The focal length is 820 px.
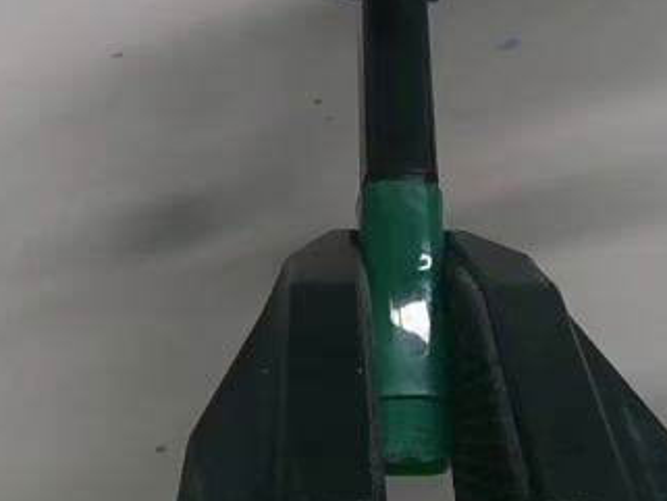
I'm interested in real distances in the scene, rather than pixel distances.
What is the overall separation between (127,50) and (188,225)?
7.0cm

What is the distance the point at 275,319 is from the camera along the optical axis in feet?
0.254

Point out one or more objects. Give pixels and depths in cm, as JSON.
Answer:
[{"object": "marker", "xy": [395, 86], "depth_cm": 10.3}, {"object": "small bright green plastic cap", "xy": [399, 317], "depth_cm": 9.0}]

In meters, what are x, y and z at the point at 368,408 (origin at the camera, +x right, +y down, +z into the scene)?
(0.003, 0.013, 0.067)

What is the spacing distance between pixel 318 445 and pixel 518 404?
17mm

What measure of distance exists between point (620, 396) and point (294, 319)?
1.14 inches

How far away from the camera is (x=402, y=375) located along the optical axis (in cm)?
8.8

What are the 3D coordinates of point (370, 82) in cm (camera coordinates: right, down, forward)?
(0.5, -2.2, 10.4)

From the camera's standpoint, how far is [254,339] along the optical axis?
77mm

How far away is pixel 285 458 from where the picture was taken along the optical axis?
0.063 meters

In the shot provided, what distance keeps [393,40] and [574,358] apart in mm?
51

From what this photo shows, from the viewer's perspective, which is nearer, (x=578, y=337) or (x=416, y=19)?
(x=578, y=337)

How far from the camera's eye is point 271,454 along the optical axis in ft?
0.212

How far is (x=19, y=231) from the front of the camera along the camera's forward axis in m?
0.218

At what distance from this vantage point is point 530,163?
17.8 centimetres

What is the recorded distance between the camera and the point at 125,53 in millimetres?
237
